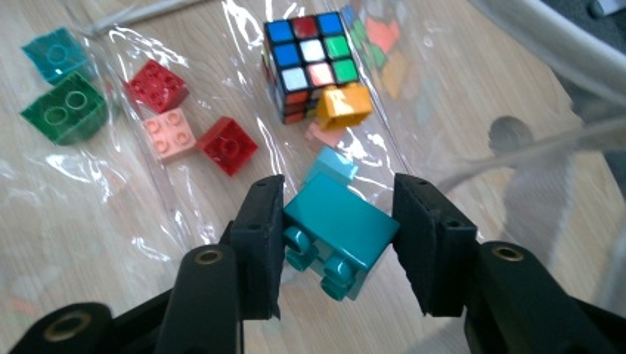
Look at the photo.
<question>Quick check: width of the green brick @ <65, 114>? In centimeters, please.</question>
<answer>Probably around 4.5 cm.</answer>
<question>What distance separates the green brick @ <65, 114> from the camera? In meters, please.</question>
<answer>Somewhere near 0.225 m.</answer>
